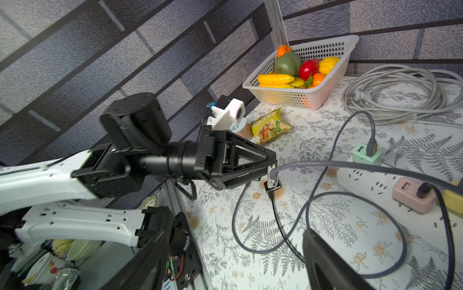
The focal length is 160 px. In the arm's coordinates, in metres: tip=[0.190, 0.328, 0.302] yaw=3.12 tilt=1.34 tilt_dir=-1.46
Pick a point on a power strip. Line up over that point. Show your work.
Power strip: pixel (363, 179)
Spot straight below the gripper: below the image
Error right in the image ≈ 0.152 m
Error up in the image ≈ 0.168 m
Image right, in the arm's axes = (cos(yaw), sin(yaw)) = (cos(3.12), sin(3.12)) = (-1.000, 0.022)
Image up, in the arm's axes = (-sin(yaw), cos(yaw)) = (-0.022, -1.000)
Move = error right * image right + error up * image up = 0.152 * (-1.000, 0.022) + 0.168 * (-0.022, -1.000) = (-0.156, -0.165) m
Target = tip + move = (0.190, 0.328) + (-0.156, -0.165) = (0.034, 0.163) m
Length of the move = sqrt((-0.156)^2 + (-0.165)^2) = 0.227 m
Lined up to begin with (within 0.02 m)? 0.227 >= 0.02, so no
